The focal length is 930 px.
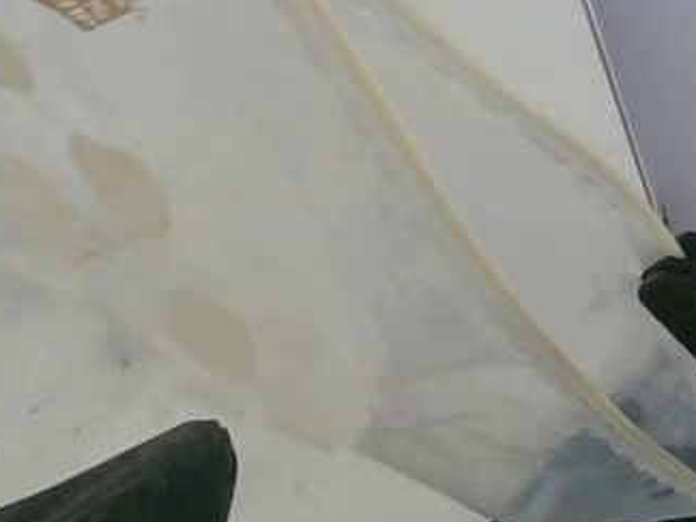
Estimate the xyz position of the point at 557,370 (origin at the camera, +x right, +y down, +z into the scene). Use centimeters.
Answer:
(4.5, 2.3, 19.3)

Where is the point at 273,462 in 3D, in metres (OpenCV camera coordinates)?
(-0.035, 0.100, 0.468)

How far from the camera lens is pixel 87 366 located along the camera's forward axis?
416 millimetres

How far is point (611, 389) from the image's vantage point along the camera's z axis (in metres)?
0.206

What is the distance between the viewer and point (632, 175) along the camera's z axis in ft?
2.458

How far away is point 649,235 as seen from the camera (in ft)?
0.662

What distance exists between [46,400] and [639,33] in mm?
582

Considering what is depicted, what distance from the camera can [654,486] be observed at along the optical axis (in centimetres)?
21.5

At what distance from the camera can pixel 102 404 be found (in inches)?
16.45

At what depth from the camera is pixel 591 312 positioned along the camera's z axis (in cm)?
20.3

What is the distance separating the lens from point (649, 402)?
0.685 feet

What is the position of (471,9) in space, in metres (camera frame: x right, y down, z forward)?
(0.086, -0.169, 0.637)

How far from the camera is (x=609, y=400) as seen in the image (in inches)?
7.82
